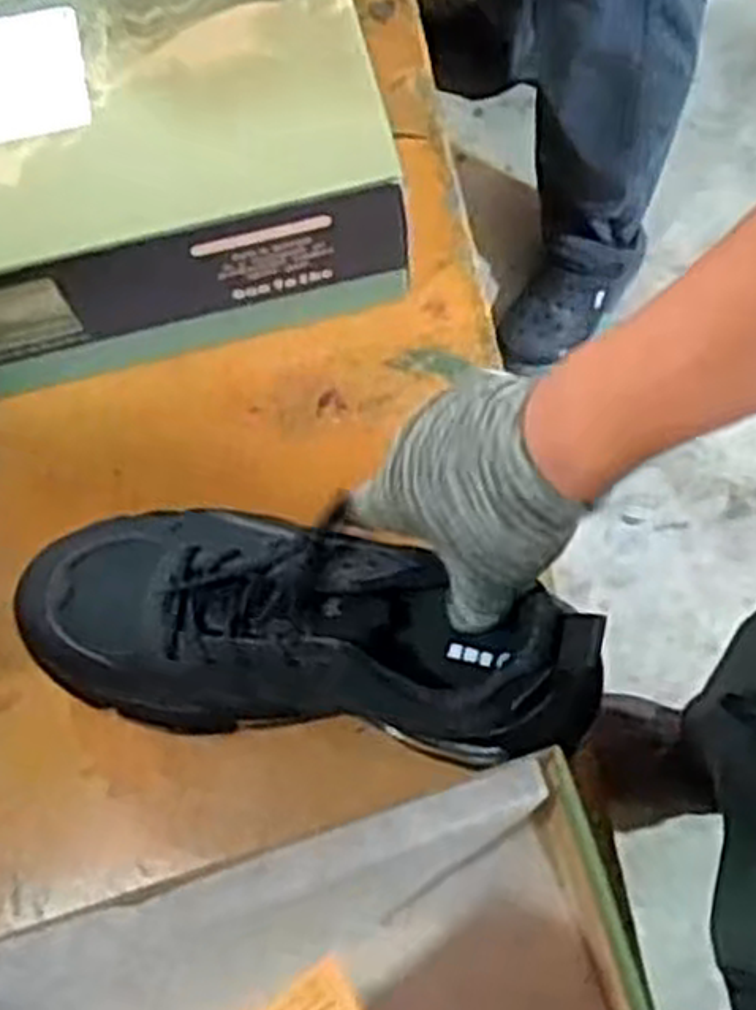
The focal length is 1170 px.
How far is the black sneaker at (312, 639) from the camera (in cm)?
59.3
